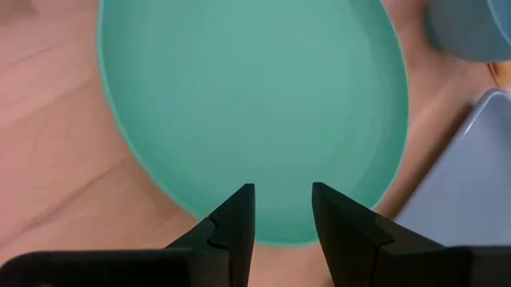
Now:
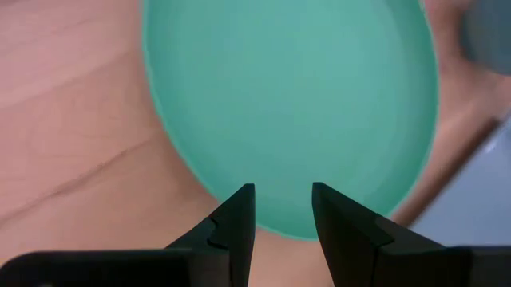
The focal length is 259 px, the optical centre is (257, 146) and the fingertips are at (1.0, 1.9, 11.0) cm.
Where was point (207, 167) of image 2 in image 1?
[181, 184]
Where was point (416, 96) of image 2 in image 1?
[386, 91]
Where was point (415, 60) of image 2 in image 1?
[382, 56]
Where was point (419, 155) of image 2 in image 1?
[394, 150]
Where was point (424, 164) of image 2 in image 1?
[399, 159]
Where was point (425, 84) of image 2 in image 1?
[393, 78]
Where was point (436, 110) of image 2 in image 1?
[407, 103]
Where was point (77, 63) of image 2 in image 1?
[38, 94]
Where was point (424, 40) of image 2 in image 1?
[388, 36]
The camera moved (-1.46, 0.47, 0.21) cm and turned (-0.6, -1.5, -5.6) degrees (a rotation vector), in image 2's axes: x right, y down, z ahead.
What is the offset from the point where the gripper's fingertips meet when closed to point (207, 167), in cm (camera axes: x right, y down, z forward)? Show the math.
Match in image 1: (181, 184)
Lens distortion: small
Corrected for the turn = (181, 184) rotated by (0.6, 1.5, 5.6) degrees = (185, 174)
Shift in x = 185 - 207 = -22 px
Pixels from centre = 185 - 257 = -72 px
Depth = (focal length * move right - pixels from centre * move ahead) / shift = (259 * (-1.46) - (-72) * 0.21) / (-22) = (-378.14 - (-15.12)) / (-22) = -363.02 / (-22) = 16.5 cm
Right of the camera = (x - centre x) * depth / focal length = (207 - 257) * 16.5 / 259 = -3.2 cm
Down from the camera = (y - centre y) * depth / focal length = (167 - 146) * 16.5 / 259 = 1.3 cm
From the fingertips = (right, down, depth) - fingertips = (-3.2, 1.3, 16.5) - (1.0, 1.9, 11.0) = (-4.2, -0.6, 5.5) cm
Would closing now pinch that exact spot? no
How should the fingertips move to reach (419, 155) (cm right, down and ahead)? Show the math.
Match in image 1: (394, 150)
Lens distortion: small
Corrected for the turn = (394, 150) rotated by (0.6, 1.5, 5.6) degrees = (402, 161)
Shift in x = 402 - 419 = -17 px
Pixels from centre = 402 - 257 = 145 px
Depth = (focal length * move right - pixels from centre * move ahead) / shift = (259 * (-1.46) - 145 * 0.21) / (-17) = (-378.14 - 30.45) / (-17) = -408.59 / (-17) = 24.0 cm
Right of the camera ≈ 15.2 cm
Down from the camera ≈ 0.9 cm
From the fingertips = (right, down, depth) - fingertips = (15.2, 0.9, 24.0) - (1.0, 1.9, 11.0) = (14.2, -1.0, 13.0) cm
Would closing now pinch that exact spot? no
